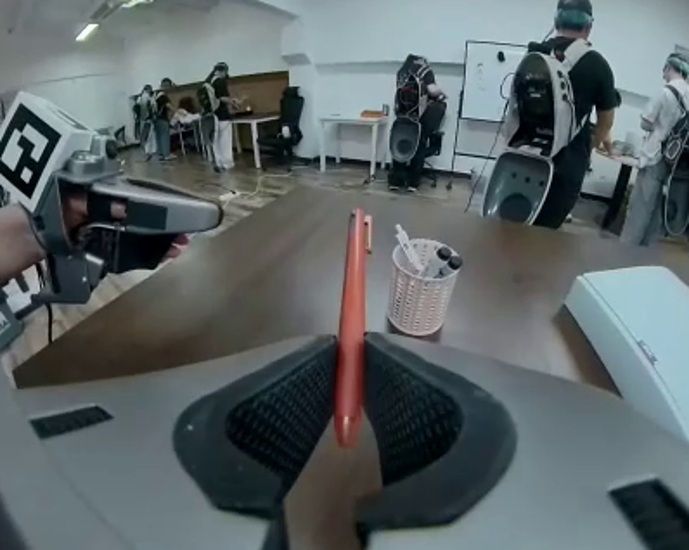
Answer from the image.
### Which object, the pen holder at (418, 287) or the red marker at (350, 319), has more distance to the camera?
pen holder

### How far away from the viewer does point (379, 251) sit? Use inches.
20.1

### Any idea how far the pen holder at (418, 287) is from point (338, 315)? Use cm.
12.9

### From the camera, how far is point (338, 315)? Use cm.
38.4

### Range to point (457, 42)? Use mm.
2043

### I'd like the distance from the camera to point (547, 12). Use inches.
56.1

